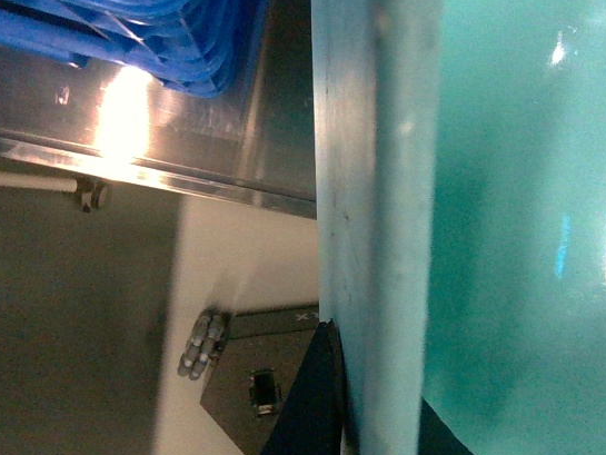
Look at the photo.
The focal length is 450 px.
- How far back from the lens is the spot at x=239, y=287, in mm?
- 1004 millimetres
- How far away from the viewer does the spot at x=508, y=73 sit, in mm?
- 139 millimetres
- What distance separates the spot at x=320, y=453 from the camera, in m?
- 0.064 metres
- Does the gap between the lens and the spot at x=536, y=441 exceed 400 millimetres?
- Nope
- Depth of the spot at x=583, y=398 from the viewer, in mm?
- 148 millimetres
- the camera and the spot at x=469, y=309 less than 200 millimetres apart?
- Yep
